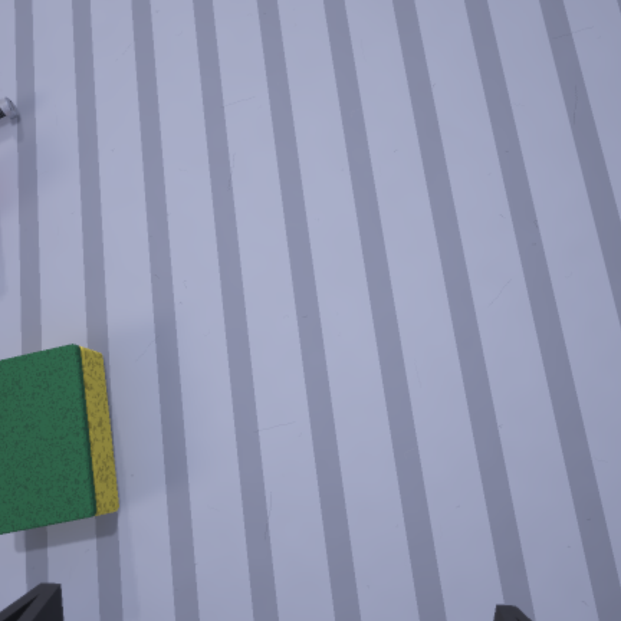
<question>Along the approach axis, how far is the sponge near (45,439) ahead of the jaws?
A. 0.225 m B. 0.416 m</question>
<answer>A. 0.225 m</answer>
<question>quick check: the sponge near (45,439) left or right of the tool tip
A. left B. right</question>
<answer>A. left</answer>
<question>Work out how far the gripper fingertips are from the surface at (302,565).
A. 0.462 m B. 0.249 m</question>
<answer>B. 0.249 m</answer>
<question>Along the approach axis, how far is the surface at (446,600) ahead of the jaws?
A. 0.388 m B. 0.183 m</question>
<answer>B. 0.183 m</answer>
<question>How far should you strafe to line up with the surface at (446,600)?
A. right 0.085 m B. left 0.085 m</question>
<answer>A. right 0.085 m</answer>
